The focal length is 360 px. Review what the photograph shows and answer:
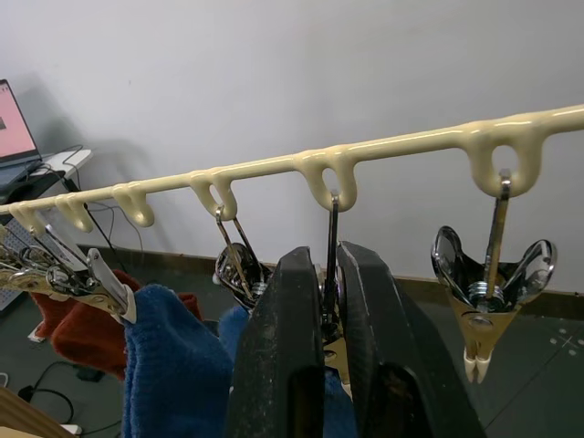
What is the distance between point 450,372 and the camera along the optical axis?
6.1 cm

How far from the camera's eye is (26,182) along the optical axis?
972mm

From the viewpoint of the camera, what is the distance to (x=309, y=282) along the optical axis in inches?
3.04

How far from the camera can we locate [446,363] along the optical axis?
2.46 inches

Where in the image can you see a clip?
(330,301)

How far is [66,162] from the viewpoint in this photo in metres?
1.020

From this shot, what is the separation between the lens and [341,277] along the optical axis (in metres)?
0.092

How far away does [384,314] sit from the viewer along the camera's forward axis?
0.222 feet

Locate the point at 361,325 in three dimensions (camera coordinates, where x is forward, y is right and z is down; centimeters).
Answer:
(6.9, 1.3, 2.1)

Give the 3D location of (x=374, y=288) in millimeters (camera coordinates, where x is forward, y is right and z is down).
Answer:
(74, 17, 15)

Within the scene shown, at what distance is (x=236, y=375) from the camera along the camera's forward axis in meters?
0.062
